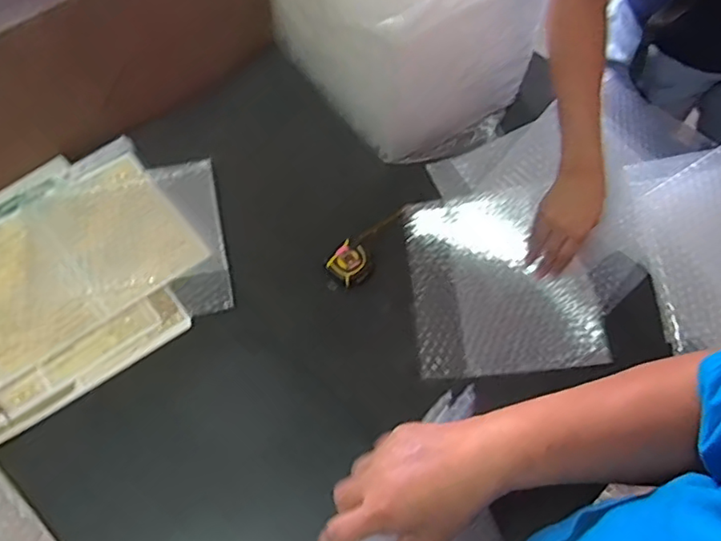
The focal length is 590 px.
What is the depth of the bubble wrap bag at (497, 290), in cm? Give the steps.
Opposite edges: (414, 319), (599, 297)
Real size ≈ 24.1 cm
Apparent size = √((599 - 414)² + (319 - 297)²) = 186 px
Distance = focal length × real size / apparent size = 590 × 24.1 / 186 = 76.4 cm
